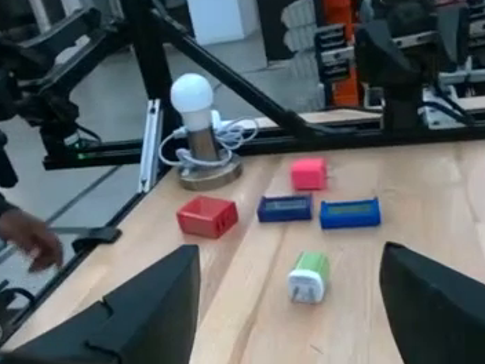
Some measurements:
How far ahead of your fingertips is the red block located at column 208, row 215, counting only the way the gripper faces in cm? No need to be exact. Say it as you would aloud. thirty-six centimetres
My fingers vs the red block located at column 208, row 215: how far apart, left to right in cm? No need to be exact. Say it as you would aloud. five centimetres left
